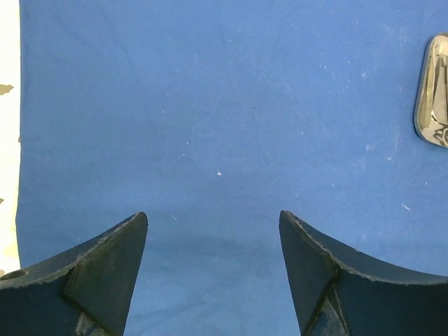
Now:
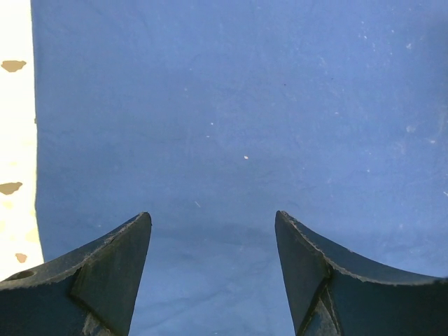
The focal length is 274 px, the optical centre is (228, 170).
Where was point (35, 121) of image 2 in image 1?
[19, 140]
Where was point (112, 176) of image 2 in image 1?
[92, 192]
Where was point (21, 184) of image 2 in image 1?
[2, 200]
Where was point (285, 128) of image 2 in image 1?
[255, 147]
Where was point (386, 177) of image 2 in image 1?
[349, 191]
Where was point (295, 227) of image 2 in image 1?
on the gripper
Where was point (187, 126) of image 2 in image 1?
[165, 145]
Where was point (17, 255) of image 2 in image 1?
out of view
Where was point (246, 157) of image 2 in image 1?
[219, 174]
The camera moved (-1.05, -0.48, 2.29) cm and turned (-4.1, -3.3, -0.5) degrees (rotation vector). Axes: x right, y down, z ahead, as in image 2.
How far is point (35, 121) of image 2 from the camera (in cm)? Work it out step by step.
Same point in image 1: (19, 140)
Lens distortion: small
Without the rotation = (19, 140) rotated by (4.1, 3.3, 0.5) degrees = (41, 120)
Shift in x = 41 - 35 = 6 px, too small to triangulate
Estimated depth: about 23.7 cm
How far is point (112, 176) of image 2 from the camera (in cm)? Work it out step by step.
Same point in image 1: (92, 192)
Lens distortion: small
Without the rotation = (92, 192) rotated by (4.1, 3.3, 0.5) degrees = (111, 171)
Shift in y = 171 - 176 = -5 px, too small to triangulate
Estimated depth: about 25.0 cm
